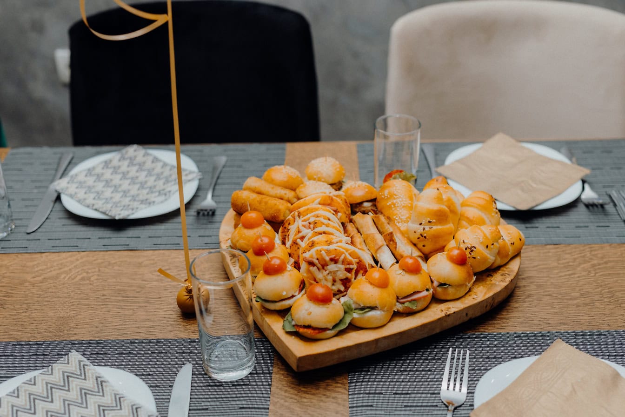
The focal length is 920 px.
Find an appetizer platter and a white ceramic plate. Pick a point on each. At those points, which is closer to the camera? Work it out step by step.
Appetizer platter: at (364, 259), depth ~ 114.1 cm
White ceramic plate: at (147, 211), depth ~ 137.4 cm
Compare the depths: 114.1 < 137.4
Closer to the camera: appetizer platter
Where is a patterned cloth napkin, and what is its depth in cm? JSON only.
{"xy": [125, 182], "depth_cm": 144.9}
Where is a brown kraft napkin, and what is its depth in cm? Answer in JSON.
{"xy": [512, 173], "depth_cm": 143.9}
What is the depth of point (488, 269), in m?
1.196
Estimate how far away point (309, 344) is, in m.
1.082
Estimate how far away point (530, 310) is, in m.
1.176
